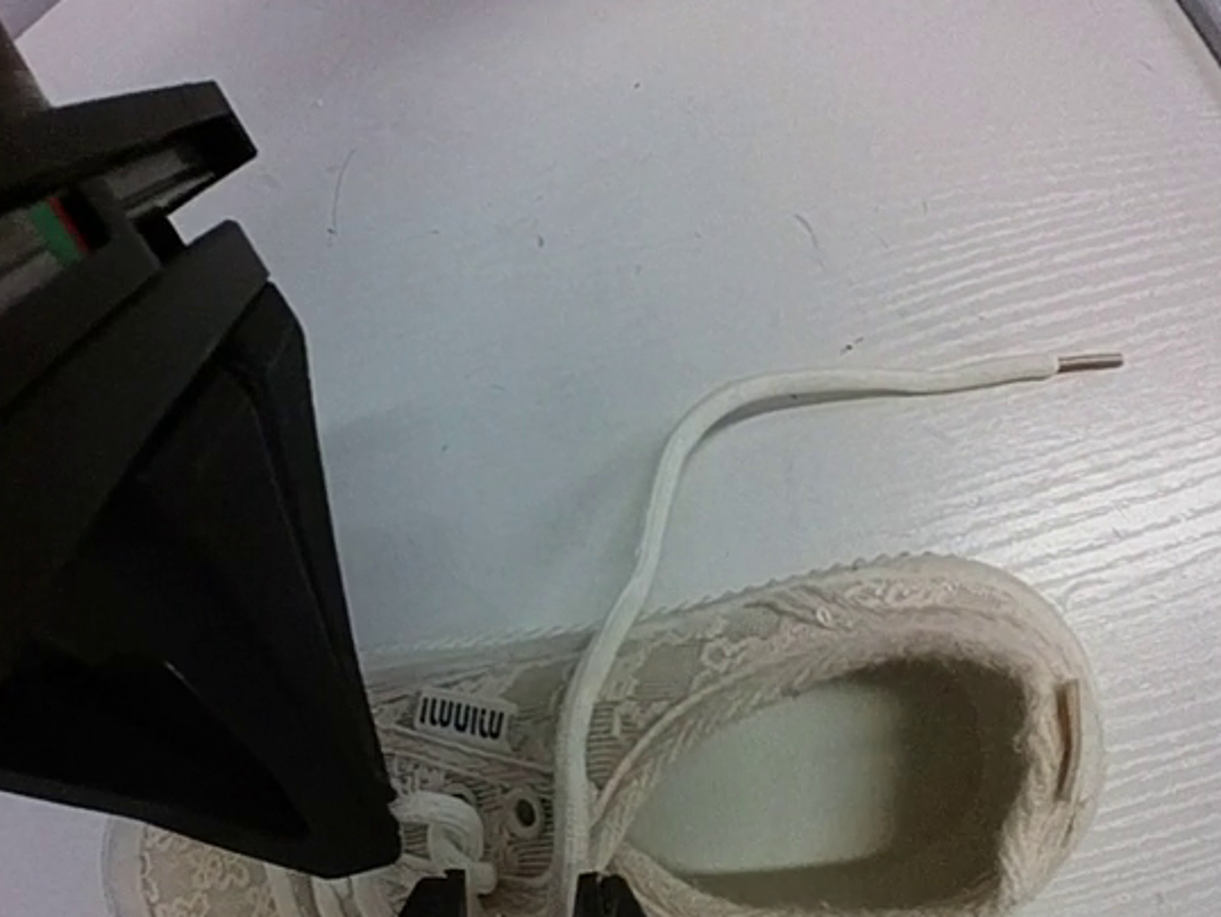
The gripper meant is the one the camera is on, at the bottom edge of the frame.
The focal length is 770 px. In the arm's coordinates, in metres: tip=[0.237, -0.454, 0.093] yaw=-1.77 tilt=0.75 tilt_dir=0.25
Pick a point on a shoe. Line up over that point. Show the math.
Shoe: pixel (552, 756)
Where the gripper would land: (532, 900)
Gap right in the image ≈ -0.006 m (measured in the arm's xy plane; from this camera angle, the point appears right of the landing spot)
Gap up in the image ≈ 0.018 m
Image right, in the arm's axes = (cos(yaw), sin(yaw)) = (cos(-1.77), sin(-1.77)) = (-0.198, -0.980)
Image up, in the arm's axes = (-sin(yaw), cos(yaw)) = (0.980, -0.198)
Move = gap right · image right + gap up · image up = -0.006 · (-0.198, -0.980) + 0.018 · (0.980, -0.198) = (0.019, 0.002) m
New position = tip + move = (0.237, -0.454) + (0.019, 0.002) = (0.256, -0.452) m
Length of the move = √(0.019² + 0.002²) = 0.019 m
Already lined up (within 0.02 m)? 0.019 < 0.02, so yes
